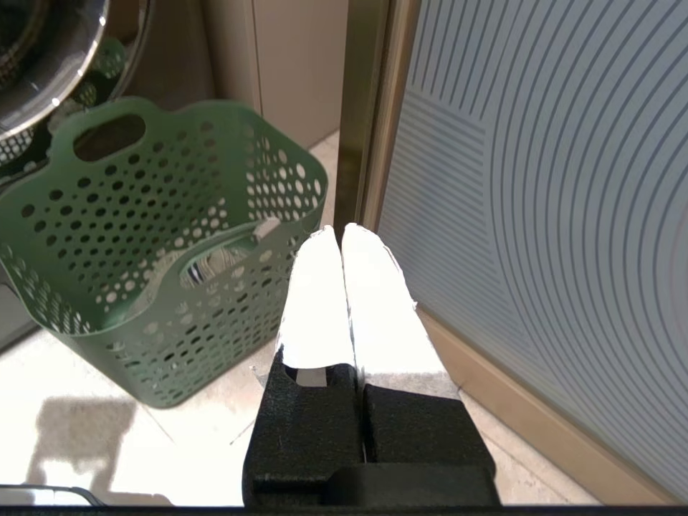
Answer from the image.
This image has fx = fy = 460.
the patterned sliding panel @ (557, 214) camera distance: 45.4 cm
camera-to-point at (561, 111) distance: 39.2 cm
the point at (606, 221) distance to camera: 42.9 cm
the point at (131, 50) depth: 59.4 cm
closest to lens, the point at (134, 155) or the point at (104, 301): The point at (134, 155)
